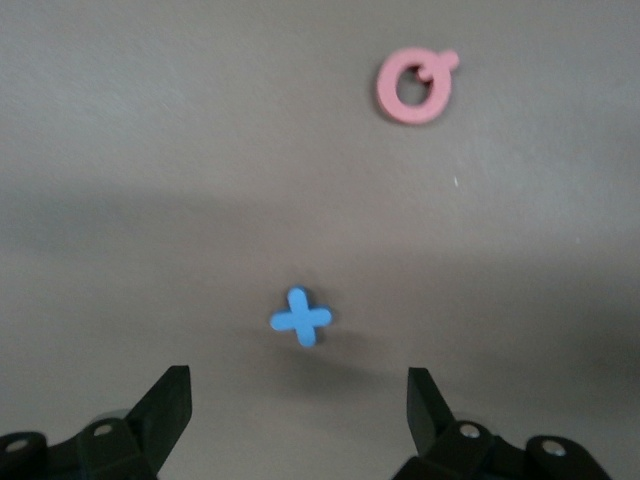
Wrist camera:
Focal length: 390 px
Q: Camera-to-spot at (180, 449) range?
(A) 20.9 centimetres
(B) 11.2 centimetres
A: (A) 20.9 centimetres
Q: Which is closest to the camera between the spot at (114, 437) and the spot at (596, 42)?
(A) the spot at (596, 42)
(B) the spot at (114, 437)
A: (B) the spot at (114, 437)
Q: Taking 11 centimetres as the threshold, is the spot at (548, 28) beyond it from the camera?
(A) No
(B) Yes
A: (B) Yes
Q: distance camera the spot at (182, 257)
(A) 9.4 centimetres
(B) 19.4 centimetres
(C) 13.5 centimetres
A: (B) 19.4 centimetres
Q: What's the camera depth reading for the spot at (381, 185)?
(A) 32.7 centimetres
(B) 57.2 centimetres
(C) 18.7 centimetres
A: (C) 18.7 centimetres
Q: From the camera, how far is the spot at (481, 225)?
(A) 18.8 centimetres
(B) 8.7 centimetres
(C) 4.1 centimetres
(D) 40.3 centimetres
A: (A) 18.8 centimetres
